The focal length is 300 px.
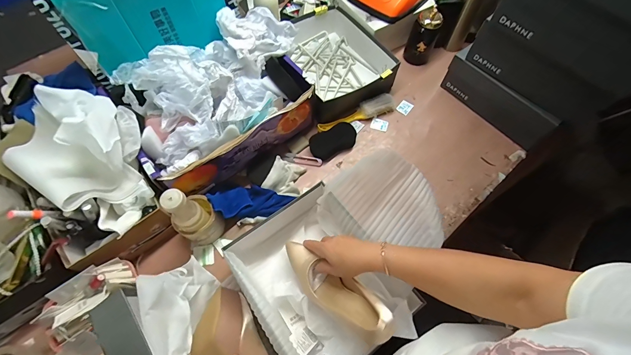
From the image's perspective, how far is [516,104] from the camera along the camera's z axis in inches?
29.31

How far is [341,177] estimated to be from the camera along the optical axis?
58.1 cm

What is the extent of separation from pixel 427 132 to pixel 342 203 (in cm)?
37.0

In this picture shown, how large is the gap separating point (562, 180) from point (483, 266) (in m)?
0.985

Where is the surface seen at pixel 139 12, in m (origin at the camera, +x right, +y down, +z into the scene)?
(-0.356, -0.334, 0.602)

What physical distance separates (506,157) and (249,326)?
734 millimetres

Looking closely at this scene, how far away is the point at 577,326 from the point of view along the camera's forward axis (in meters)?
0.255

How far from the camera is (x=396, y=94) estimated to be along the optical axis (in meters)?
0.875

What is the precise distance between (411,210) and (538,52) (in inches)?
17.03

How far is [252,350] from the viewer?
515 mm

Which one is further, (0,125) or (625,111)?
(625,111)

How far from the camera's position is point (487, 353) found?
27.5 centimetres

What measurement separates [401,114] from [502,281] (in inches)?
21.90

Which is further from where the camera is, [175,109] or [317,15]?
[317,15]

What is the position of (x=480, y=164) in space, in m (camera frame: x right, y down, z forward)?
(0.429, -0.035, 0.777)

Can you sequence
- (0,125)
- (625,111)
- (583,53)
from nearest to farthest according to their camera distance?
(583,53), (0,125), (625,111)

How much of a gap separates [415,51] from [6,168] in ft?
3.351

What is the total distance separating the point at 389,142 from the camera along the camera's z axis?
0.800m

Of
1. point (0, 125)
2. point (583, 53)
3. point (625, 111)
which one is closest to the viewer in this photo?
point (583, 53)

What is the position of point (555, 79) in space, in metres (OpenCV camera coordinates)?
(0.558, -0.227, 0.692)

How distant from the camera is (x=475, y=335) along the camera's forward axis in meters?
0.408

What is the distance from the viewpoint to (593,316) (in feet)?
0.816

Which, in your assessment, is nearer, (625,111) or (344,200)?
(344,200)
